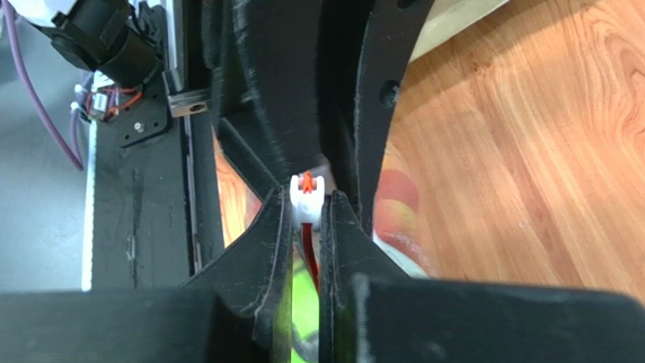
### Need the camera-distance difference: the surface at <249, 103> minus the surface at <404, 31>. No need to be exact.
about 41 mm

### Between the surface at <480, 256> and the surface at <607, 242>, how far is it? No need to be exact.
about 85 mm

### Is distance camera to the surface at <397, 156> smaller than 500 mm? Yes or no?
yes

### What distance is there between the surface at <404, 31> and the surface at <397, 156>? No need to be exact.
about 296 mm

### Find the real distance, not the image one, between the surface at <126, 9> and the surface at <249, 103>. No need to be exact.
about 403 mm

### What distance is the surface at <480, 256> from the camera at? No need to be exact.
about 376 mm

